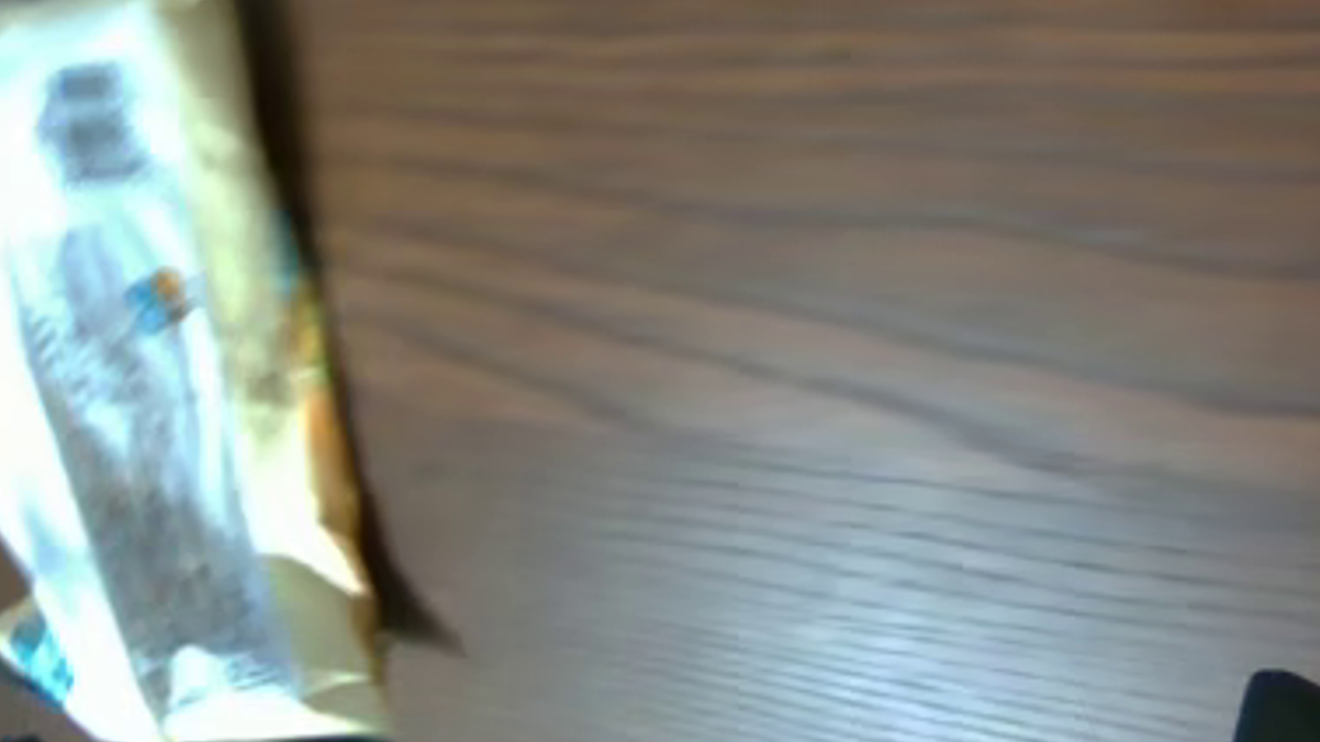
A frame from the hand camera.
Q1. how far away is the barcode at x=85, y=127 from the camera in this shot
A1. About 25.0 centimetres.

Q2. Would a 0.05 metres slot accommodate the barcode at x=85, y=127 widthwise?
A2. Yes.

